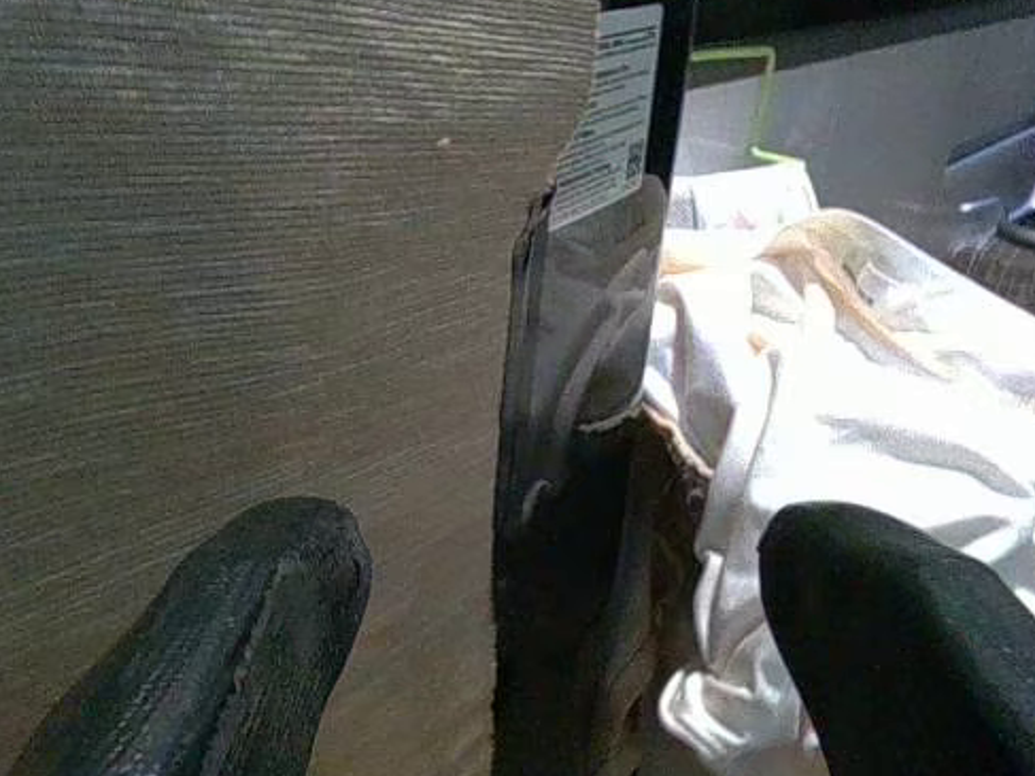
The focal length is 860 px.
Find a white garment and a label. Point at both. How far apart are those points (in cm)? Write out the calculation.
White garment: pixel (925, 402), depth: about 32.4 cm
Label: pixel (600, 173), depth: about 24.4 cm
Gap in the image plane: about 14.6 cm
Depth gap = 32.4 - 24.4 = 8.0 cm
Straight-line distance = sqrt(gap in the image plane^2 + depth gap^2) = sqrt(14.6^2 + 8.0^2) = 16.6 cm
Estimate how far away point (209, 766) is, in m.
0.061
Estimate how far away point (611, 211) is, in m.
0.263
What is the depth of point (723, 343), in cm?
35.1
